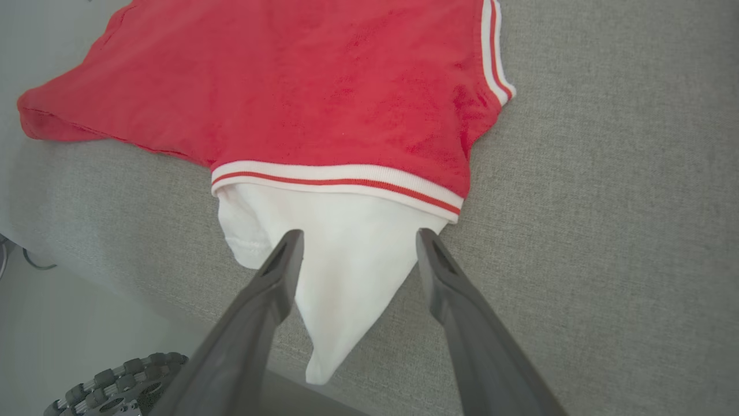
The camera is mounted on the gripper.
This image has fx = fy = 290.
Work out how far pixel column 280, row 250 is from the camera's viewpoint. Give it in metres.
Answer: about 0.094 m
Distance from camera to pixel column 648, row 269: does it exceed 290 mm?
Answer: no
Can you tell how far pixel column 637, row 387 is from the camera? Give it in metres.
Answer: about 0.124 m
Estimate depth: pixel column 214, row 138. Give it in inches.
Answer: about 7.2 in
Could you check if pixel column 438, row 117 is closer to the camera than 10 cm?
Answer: no
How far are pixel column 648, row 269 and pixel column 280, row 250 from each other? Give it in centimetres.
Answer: about 16.5 cm
